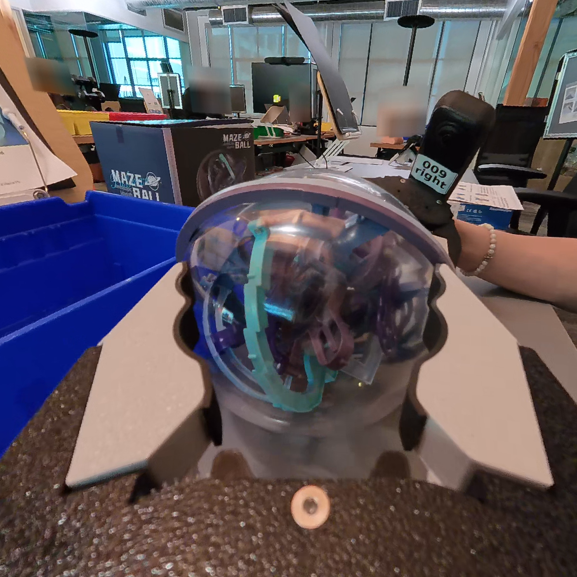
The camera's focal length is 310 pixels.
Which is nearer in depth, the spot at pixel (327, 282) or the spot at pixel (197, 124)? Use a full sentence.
Comparing the spot at pixel (327, 282) with the spot at pixel (197, 124), the nearer to the camera is the spot at pixel (327, 282).
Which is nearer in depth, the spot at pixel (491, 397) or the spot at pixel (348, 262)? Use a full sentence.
Comparing the spot at pixel (491, 397) with the spot at pixel (348, 262), the nearer to the camera is the spot at pixel (491, 397).
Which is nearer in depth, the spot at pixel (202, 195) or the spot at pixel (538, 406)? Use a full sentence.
Comparing the spot at pixel (202, 195) with the spot at pixel (538, 406), the nearer to the camera is the spot at pixel (538, 406).
